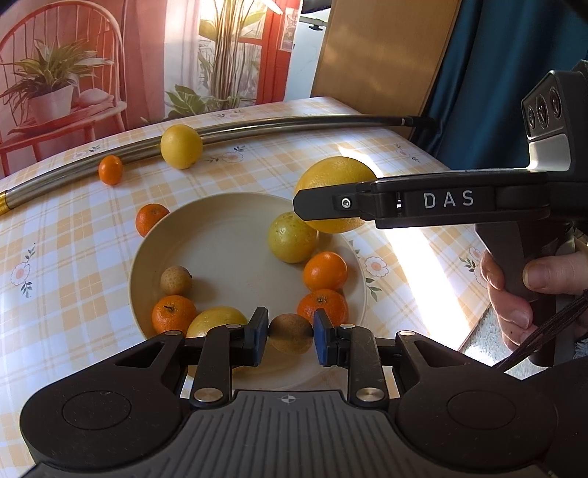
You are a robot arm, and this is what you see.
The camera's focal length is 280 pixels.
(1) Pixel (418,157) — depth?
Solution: approximately 491mm
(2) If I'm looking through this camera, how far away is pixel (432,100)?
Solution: approximately 612mm
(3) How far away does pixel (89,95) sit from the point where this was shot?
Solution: approximately 494mm
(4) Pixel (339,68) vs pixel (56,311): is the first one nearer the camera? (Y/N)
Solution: N
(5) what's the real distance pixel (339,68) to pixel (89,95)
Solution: approximately 675mm
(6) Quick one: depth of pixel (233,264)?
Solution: approximately 246mm
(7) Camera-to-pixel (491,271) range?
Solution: approximately 134mm
